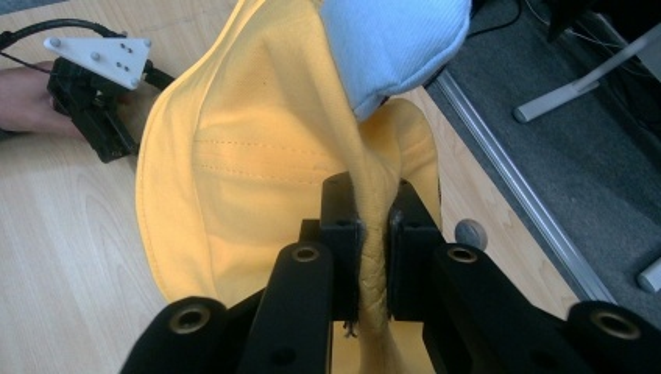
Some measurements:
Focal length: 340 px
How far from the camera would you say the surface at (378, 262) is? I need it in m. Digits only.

0.084

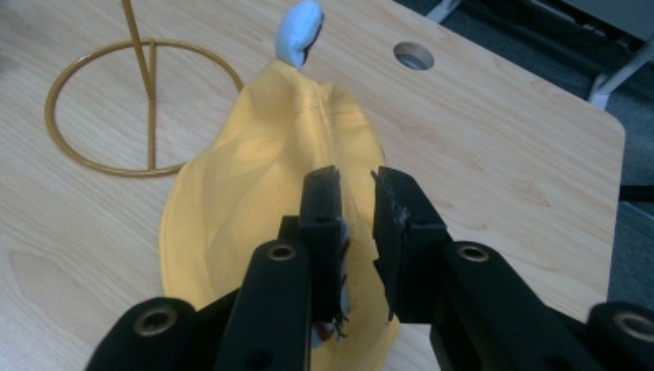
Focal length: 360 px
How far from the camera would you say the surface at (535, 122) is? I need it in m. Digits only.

0.391

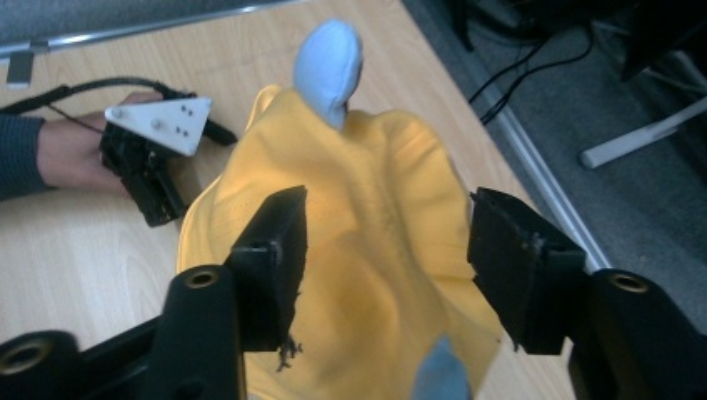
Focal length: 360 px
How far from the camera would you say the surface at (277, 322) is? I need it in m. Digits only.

0.073

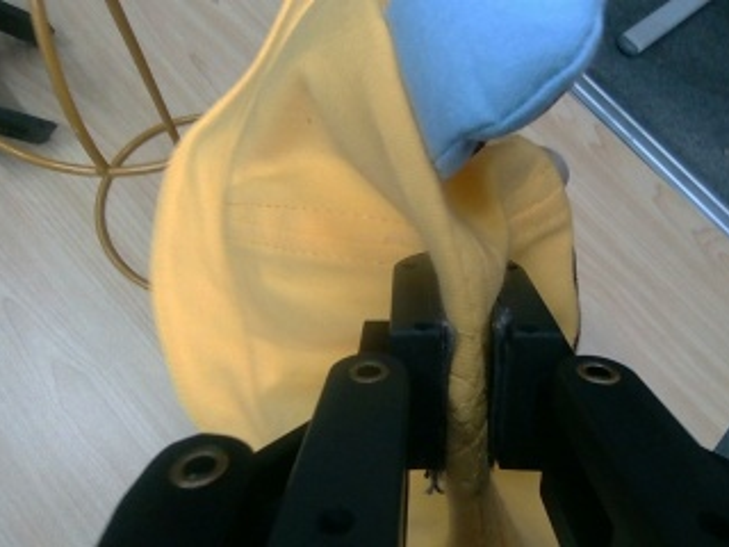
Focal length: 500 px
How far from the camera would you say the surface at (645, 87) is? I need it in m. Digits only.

1.214

